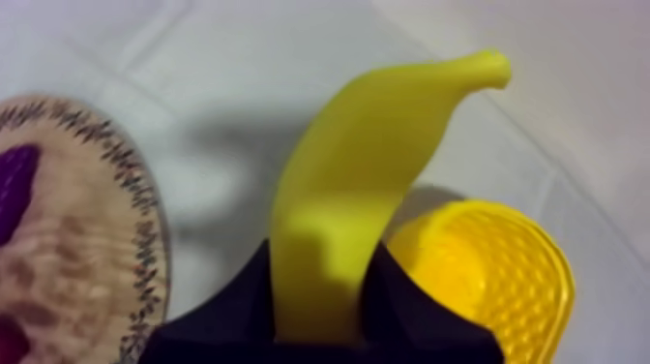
Q: In three-dimensional space, how far apart are the yellow lattice basket near <527, 291> and the spot at <640, 206>? Measure in centimeters. Answer in JSON.
A: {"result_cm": 26.7}
Q: From the camera's point of view, is the spot at <640, 206> or the spot at <435, 214> farther away? Answer in JSON.
A: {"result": "spot at <640, 206>"}
Q: Quick one: depth of the spot at <51, 188>? Measure in centimeters. Answer in JSON.
A: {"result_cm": 27.0}
Q: Quick one: depth of the yellow lattice basket near <527, 291>? Measure in centimeters. Answer in JSON.
A: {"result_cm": 31.5}
Q: In terms of depth, which comes first from the camera: the spot at <48, 302> or the spot at <608, 285>? Answer in JSON.
A: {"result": "spot at <48, 302>"}
Q: From the camera's point of view, is the spot at <524, 144> more than 100 centimetres away? Answer in JSON.
A: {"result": false}
Q: Find the depth of the spot at <90, 313>. Measure in centimeters. Answer in JSON.
A: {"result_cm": 26.5}
Q: Length of the straight line joining the spot at <90, 313> and the spot at <435, 214>? Measure in centimeters. Answer in JSON.
A: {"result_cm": 29.8}
